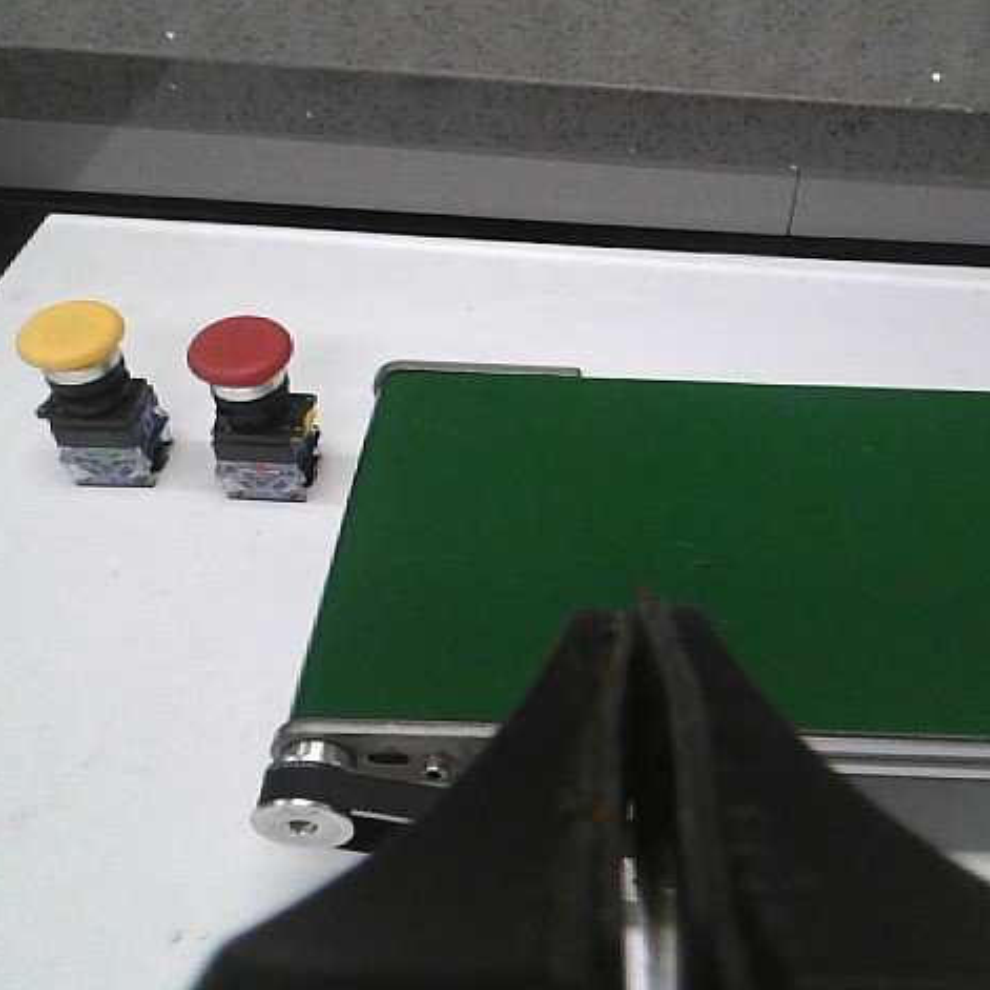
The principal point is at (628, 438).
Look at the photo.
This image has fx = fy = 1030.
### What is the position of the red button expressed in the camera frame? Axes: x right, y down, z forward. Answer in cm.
(-14.9, -3.4, 39.7)

